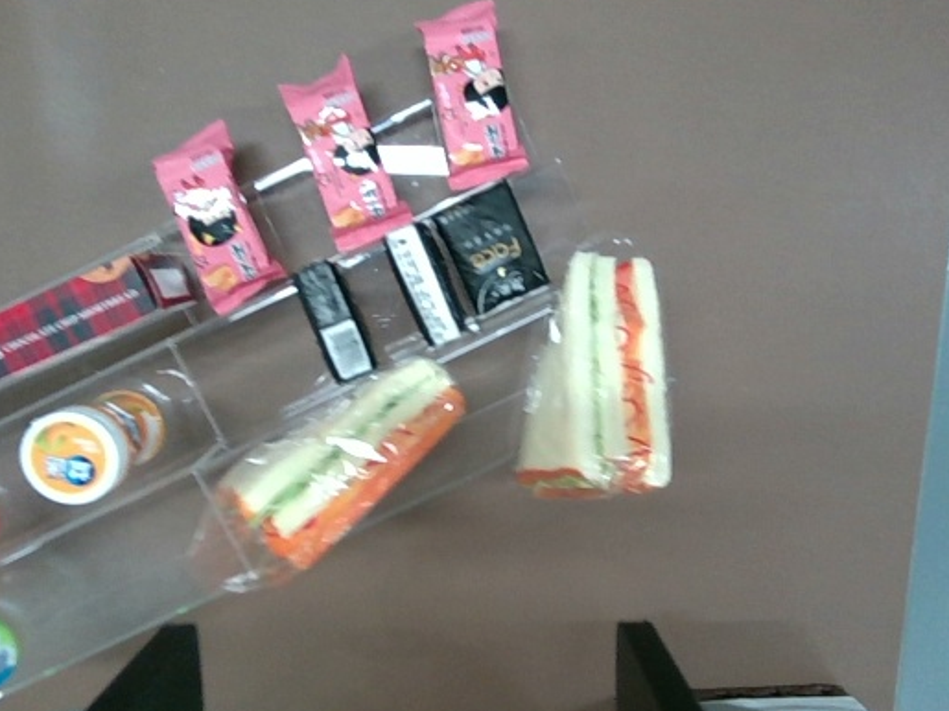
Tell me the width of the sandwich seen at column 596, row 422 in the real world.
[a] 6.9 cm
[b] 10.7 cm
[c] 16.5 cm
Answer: a
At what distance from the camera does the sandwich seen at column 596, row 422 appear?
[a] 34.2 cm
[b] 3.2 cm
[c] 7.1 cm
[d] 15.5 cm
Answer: a
